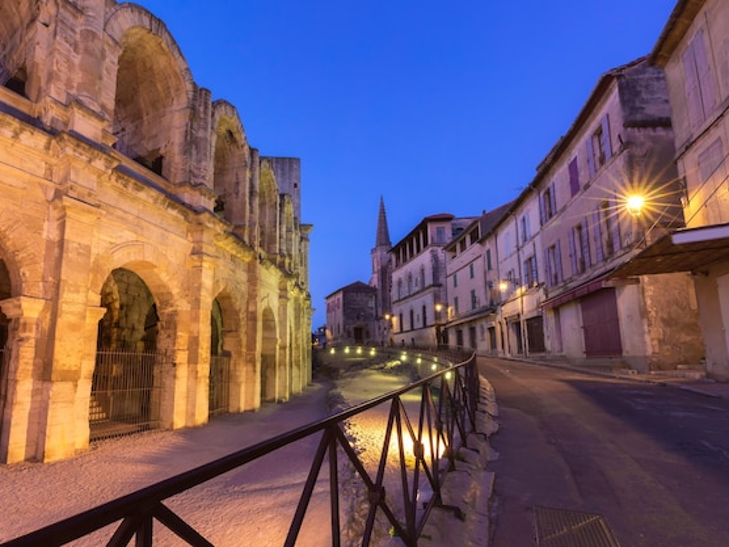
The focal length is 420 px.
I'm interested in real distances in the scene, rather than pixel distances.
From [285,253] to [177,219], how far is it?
8.01 meters

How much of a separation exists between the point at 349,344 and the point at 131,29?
44.2 metres

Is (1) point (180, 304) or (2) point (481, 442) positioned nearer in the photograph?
(2) point (481, 442)

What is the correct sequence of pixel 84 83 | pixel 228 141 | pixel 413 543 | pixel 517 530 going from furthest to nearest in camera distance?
pixel 228 141
pixel 84 83
pixel 517 530
pixel 413 543

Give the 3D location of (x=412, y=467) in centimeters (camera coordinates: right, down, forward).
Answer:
(60, 245, 527)

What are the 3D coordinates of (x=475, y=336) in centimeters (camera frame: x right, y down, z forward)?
(877, 498, 3306)

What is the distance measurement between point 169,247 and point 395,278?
131 ft

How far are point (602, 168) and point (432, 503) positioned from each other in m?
16.9

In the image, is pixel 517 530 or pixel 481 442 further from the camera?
pixel 481 442

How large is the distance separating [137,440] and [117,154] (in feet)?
18.0

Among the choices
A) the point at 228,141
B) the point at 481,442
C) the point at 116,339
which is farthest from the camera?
the point at 228,141

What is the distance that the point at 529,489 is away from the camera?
4530 millimetres

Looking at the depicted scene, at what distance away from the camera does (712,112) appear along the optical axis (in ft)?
35.7

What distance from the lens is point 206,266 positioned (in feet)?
33.5

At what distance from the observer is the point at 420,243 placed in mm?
43144

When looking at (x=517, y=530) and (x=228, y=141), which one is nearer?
(x=517, y=530)

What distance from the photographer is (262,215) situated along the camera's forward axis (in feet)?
55.5

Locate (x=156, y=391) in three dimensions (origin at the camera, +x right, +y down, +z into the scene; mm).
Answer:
(-4740, 2690, 9492)

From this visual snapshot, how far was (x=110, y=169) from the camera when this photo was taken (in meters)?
7.62

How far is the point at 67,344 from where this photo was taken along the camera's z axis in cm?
669

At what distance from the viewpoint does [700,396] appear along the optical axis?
9495mm

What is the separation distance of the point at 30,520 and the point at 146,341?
913 cm

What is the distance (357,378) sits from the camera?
21.7 m
